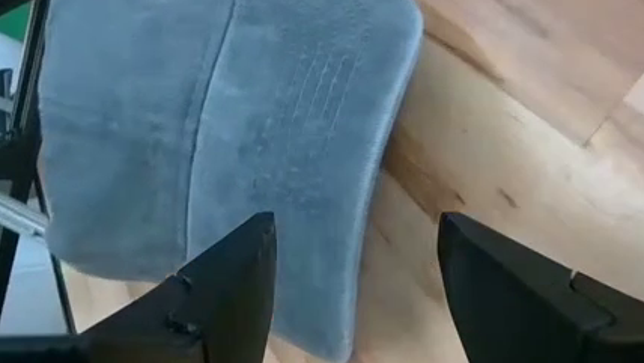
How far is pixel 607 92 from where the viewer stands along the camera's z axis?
11.4 centimetres

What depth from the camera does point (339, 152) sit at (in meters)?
0.129

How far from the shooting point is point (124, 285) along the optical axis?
1.110ft

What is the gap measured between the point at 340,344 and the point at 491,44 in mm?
94

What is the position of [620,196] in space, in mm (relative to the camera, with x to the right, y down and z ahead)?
(69, 3, 112)

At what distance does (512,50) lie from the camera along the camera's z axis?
0.432 ft

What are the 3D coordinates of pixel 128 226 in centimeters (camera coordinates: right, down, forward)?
(-7.3, 1.7, 18.5)

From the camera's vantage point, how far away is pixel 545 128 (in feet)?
0.411

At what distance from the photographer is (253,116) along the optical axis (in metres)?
0.147

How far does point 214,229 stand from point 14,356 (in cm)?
12.9

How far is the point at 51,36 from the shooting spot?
18.3 cm

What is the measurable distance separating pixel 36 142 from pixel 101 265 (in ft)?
1.369

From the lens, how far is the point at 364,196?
0.412 feet

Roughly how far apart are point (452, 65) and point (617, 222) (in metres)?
0.062

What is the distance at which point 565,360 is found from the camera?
0.064 metres

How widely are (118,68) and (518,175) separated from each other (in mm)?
134

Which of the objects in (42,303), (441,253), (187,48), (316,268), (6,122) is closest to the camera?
(441,253)

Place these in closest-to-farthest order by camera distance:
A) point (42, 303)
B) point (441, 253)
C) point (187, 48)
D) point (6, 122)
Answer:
point (441, 253) → point (187, 48) → point (42, 303) → point (6, 122)

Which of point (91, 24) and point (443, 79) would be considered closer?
point (443, 79)

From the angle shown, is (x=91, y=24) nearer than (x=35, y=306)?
Yes

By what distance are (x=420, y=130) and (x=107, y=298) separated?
0.296 meters

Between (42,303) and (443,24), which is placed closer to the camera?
(443,24)

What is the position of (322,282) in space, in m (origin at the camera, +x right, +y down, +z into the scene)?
(0.000, 0.027, 0.135)
